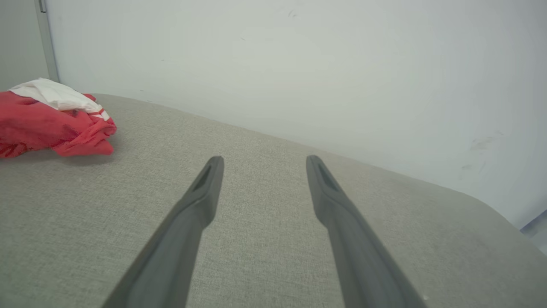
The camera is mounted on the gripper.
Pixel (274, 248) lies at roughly 0.238 m from the camera.
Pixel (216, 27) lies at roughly 0.550 m from the camera.
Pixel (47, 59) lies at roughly 0.589 m from the camera.
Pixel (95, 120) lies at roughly 0.268 m from the camera.
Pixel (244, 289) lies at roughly 0.197 m from the camera.
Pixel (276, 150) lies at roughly 0.427 m from the camera.
